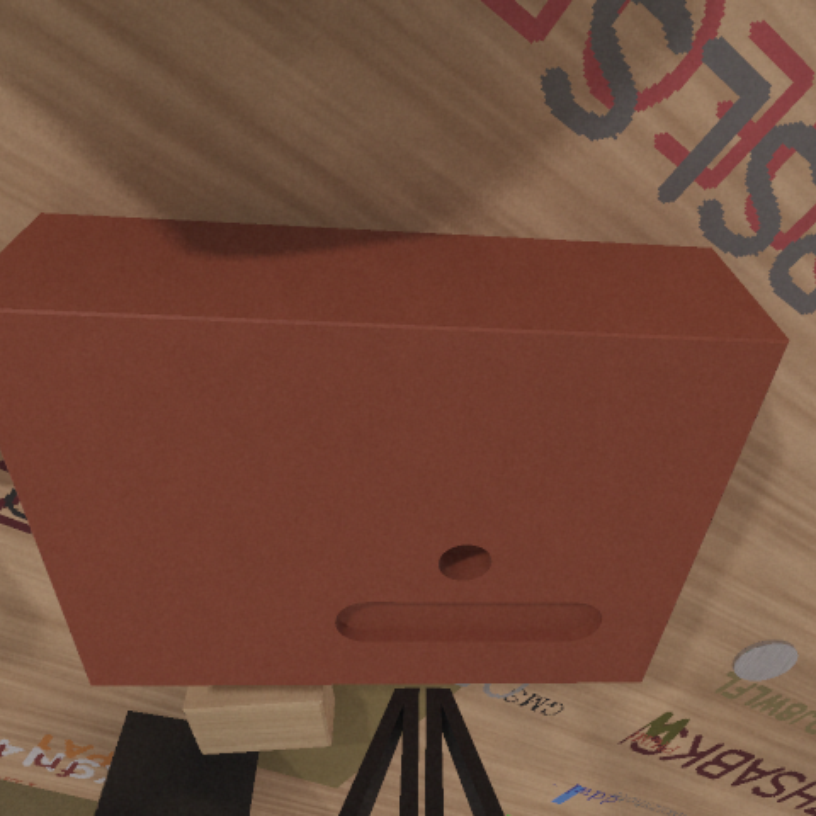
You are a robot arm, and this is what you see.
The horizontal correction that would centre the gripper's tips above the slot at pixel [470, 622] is 3.9 centimetres.
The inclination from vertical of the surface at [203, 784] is 0 degrees.
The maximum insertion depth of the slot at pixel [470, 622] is 0.4 centimetres.
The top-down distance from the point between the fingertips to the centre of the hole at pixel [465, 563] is 1.8 centimetres.
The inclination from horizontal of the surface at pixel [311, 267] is 90 degrees.
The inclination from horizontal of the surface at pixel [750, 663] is 1 degree.
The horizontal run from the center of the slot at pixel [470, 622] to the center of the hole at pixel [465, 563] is 2.3 centimetres.
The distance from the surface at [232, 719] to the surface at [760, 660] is 19.1 centimetres.
